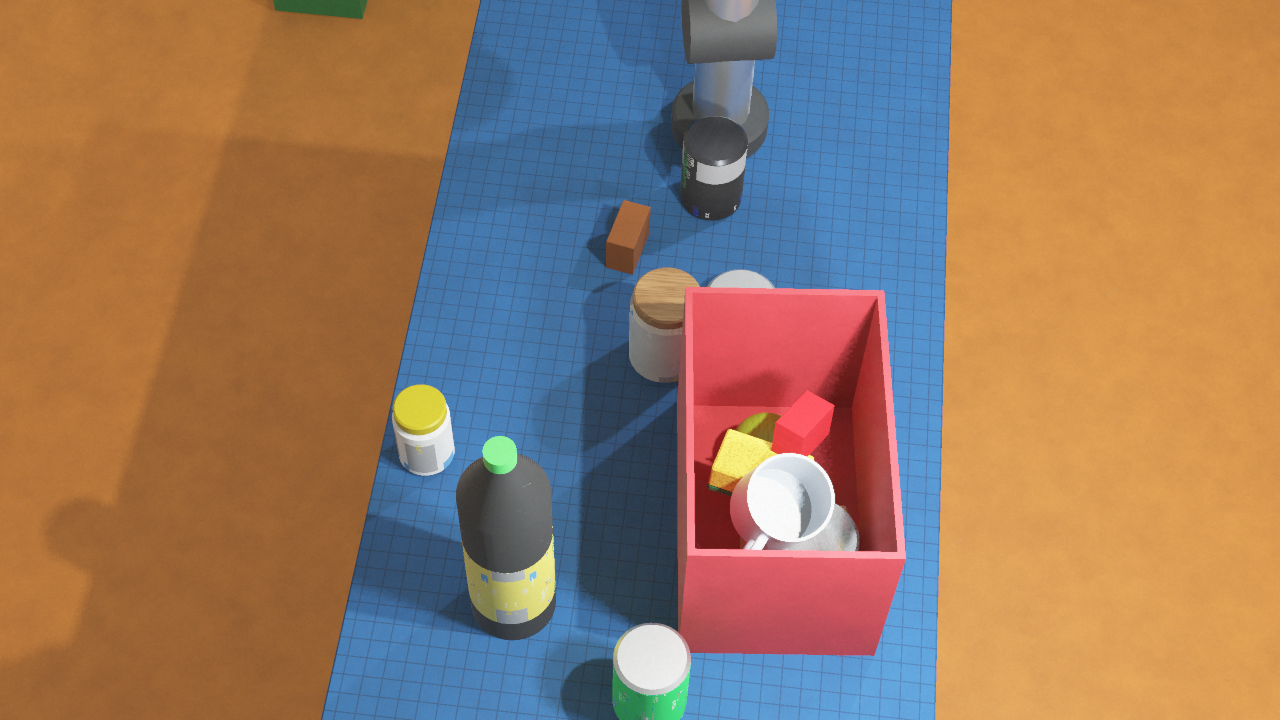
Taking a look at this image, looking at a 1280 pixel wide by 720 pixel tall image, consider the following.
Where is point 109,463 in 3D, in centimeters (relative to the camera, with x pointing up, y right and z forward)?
(-16.3, -83.5, 279.7)

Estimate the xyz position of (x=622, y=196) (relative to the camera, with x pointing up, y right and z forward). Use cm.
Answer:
(19.5, -2.1, 212.4)

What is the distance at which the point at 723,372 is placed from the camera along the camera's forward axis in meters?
1.907

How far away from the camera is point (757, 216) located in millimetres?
2112

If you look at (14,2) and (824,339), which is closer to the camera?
(824,339)

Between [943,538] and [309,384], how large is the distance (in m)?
1.042

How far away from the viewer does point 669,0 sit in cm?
230.0

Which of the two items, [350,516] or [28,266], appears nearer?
[350,516]

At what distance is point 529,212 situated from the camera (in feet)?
6.918

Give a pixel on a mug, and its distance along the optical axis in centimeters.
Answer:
(782, 502), 174.4 centimeters

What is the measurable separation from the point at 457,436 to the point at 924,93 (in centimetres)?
74.9

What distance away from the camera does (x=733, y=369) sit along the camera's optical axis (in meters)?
1.902

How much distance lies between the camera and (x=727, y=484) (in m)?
1.772

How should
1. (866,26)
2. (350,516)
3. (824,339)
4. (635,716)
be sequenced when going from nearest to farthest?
(635,716)
(824,339)
(866,26)
(350,516)

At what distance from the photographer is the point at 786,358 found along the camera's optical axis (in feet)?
6.176

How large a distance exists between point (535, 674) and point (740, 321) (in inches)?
16.31

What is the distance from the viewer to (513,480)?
1.591 meters

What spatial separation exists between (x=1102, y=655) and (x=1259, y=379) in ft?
1.940
